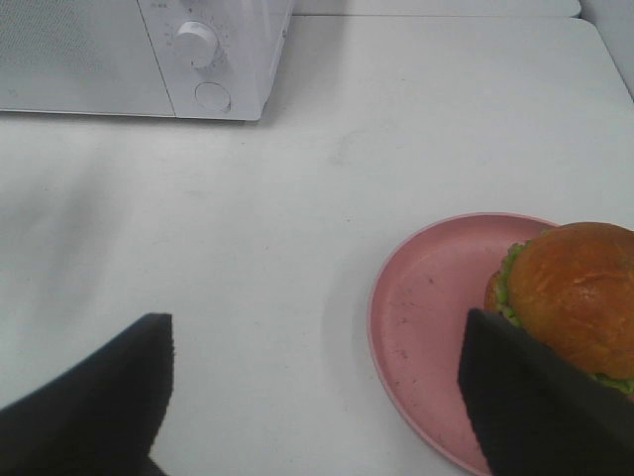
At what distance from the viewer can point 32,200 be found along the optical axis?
483 millimetres

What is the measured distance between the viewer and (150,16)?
17.29 inches

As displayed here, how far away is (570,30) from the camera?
649mm

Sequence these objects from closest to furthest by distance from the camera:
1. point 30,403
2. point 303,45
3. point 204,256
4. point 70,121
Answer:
point 30,403, point 204,256, point 70,121, point 303,45

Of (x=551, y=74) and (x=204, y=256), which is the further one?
(x=551, y=74)

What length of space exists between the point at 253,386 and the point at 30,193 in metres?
0.306

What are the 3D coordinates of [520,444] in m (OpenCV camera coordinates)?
(0.038, 0.042, 0.093)

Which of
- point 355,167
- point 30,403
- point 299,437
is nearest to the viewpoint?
point 30,403

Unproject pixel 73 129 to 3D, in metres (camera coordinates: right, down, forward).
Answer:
(-0.268, -0.098, 0.551)

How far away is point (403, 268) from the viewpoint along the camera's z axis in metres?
0.406

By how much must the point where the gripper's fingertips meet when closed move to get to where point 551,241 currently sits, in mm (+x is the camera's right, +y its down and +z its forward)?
(142, -17, 181)

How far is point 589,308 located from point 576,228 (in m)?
0.056

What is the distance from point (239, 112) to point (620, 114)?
1.338ft

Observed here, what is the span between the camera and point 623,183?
470 millimetres

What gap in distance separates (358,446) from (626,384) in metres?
0.163

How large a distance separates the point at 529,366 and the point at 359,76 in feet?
1.773

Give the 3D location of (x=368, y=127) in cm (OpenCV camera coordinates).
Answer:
(5.5, -9.8, 53.4)

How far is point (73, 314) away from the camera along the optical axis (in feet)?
1.313

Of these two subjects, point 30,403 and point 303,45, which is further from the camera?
point 303,45

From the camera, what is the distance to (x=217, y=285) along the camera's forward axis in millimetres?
413

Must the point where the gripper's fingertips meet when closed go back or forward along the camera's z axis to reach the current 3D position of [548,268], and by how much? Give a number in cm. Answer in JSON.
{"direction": "forward", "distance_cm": 17.1}

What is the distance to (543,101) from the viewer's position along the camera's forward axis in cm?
55.4

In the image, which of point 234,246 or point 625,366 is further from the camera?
point 234,246

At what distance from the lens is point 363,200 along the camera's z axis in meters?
0.466

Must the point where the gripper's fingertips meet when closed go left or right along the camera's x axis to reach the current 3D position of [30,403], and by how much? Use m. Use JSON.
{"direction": "left", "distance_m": 0.045}

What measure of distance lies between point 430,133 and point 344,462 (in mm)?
337

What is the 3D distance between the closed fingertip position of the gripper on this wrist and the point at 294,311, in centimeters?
27.8
